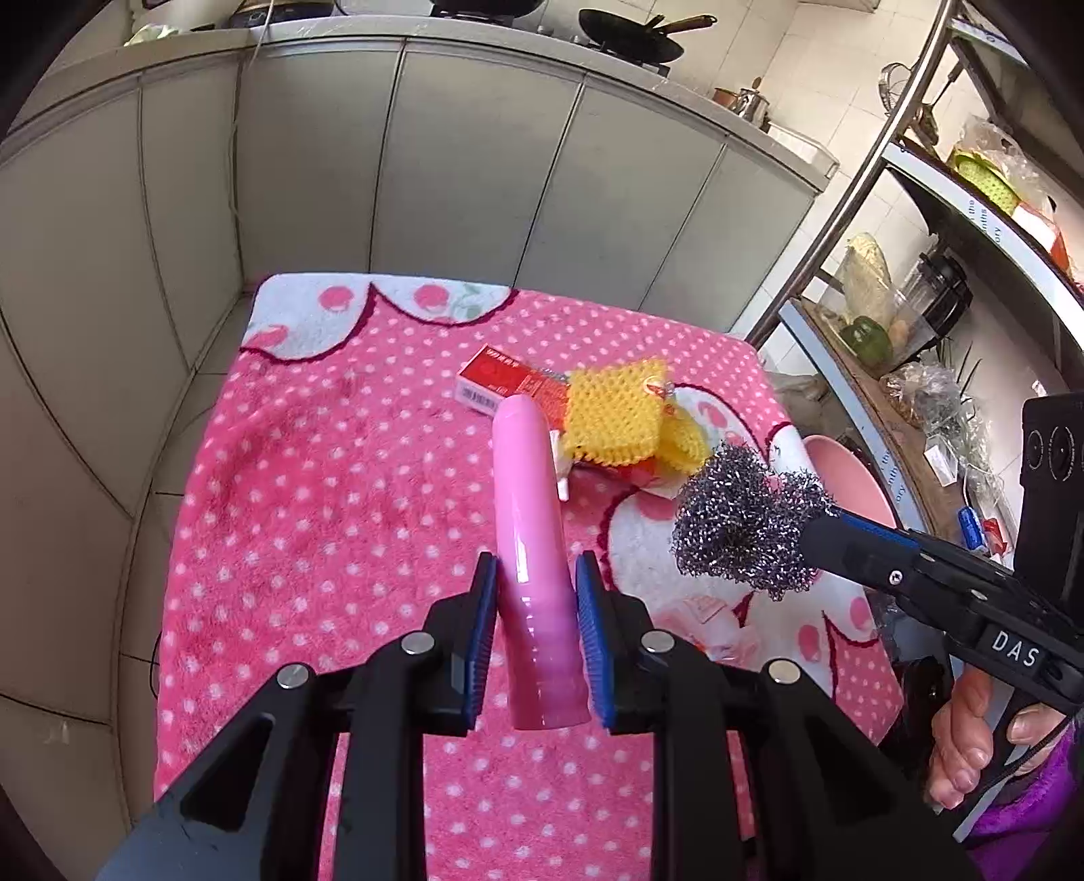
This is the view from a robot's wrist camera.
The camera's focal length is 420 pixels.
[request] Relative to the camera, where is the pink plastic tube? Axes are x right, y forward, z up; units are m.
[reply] [-0.001, 0.112, -0.038]
